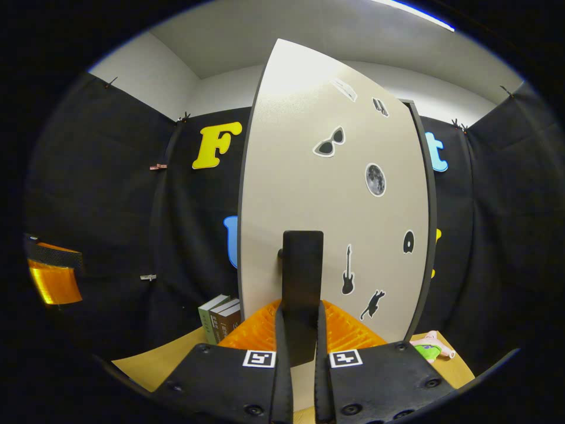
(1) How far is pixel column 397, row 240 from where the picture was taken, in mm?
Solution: 235mm
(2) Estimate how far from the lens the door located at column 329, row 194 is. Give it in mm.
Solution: 191mm
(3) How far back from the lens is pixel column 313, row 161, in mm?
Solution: 186mm
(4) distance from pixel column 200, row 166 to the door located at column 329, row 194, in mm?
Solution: 980mm
